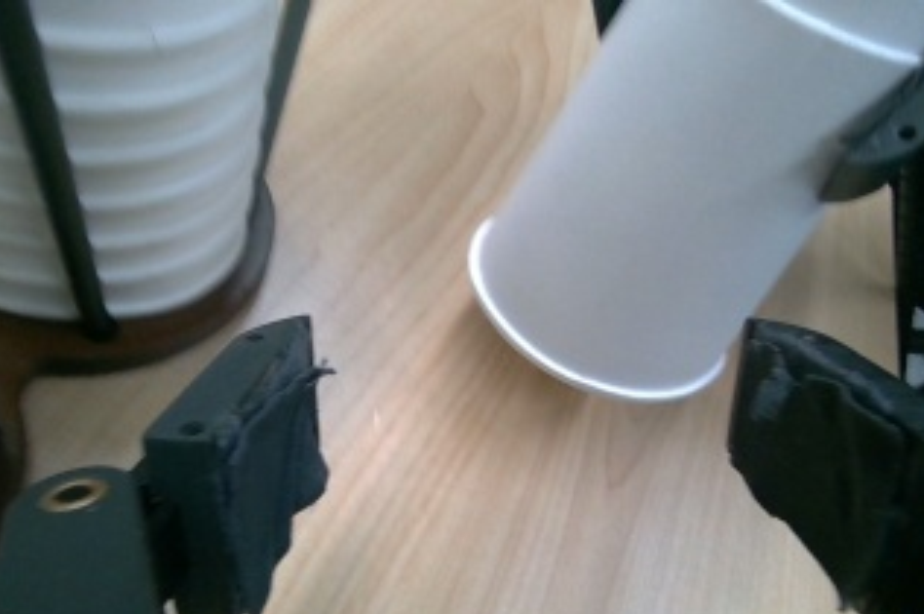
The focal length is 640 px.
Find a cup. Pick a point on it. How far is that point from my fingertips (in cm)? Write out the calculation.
Where the fingertips would meet: pixel (516, 393), depth ≈ 11.4 cm
Cup: pixel (676, 188), depth ≈ 15.1 cm
Forward = object depth − fingertip depth = 15.1 − 11.4 = 3.7 cm
Right of the fingertips ≈ 4.1 cm
Down from the fingertips ≈ -4.6 cm
Straight-line distance = √(forward² + right² + down²) = √(3.7² + 4.1² + (-4.6)²) = 7.2 cm
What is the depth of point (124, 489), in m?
0.07
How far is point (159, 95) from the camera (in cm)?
12.0
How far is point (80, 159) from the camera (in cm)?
12.3
